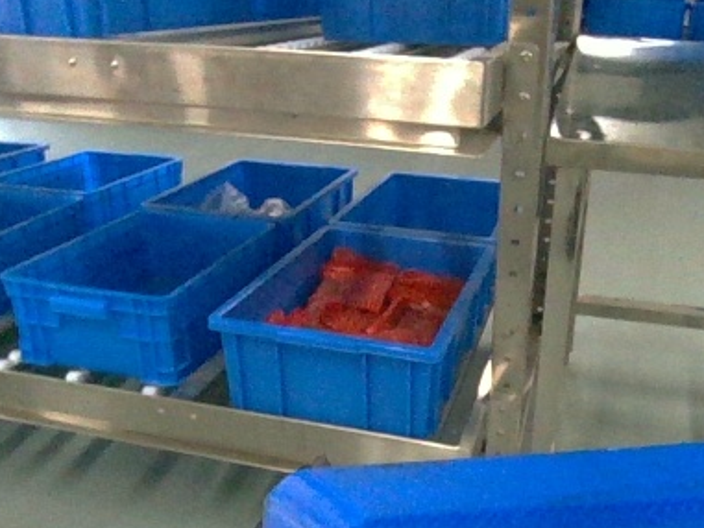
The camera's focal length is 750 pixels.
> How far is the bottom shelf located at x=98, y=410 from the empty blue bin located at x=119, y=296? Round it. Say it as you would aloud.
Twenty centimetres
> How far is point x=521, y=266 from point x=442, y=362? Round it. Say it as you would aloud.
Eighteen centimetres
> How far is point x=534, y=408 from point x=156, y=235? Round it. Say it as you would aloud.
Eighty-nine centimetres
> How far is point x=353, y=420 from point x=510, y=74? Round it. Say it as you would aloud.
Fifty-three centimetres
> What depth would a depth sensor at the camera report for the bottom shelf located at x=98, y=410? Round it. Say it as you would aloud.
One hundred twenty-four centimetres
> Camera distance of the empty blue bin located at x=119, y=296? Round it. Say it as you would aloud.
One hundred twenty-one centimetres
